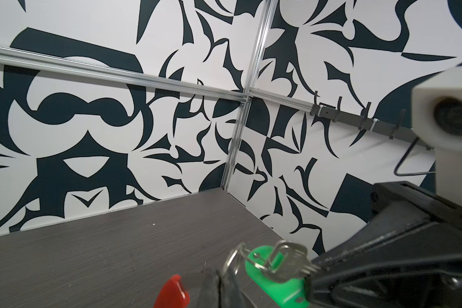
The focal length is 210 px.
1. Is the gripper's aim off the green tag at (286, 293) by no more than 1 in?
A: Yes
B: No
B
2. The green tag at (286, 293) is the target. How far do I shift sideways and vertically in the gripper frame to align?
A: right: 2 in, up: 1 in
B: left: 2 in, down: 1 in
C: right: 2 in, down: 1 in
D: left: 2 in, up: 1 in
C
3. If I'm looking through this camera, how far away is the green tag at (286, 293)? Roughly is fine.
5 in
